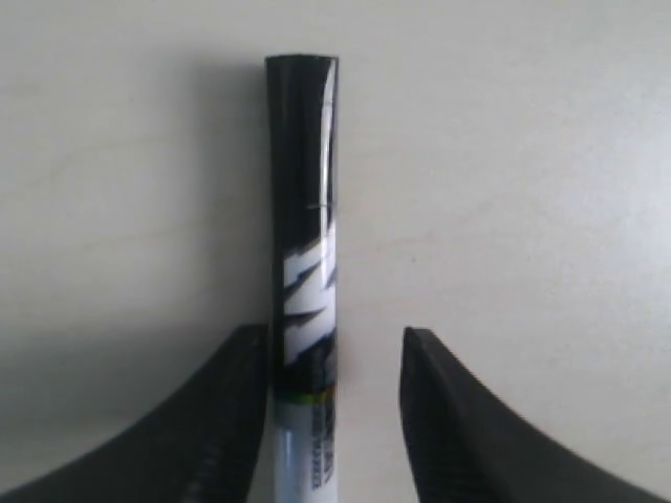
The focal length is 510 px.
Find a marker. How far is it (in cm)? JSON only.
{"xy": [305, 210], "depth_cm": 10.5}
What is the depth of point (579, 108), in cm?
13.4
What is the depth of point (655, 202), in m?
0.145
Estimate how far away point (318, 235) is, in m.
0.107
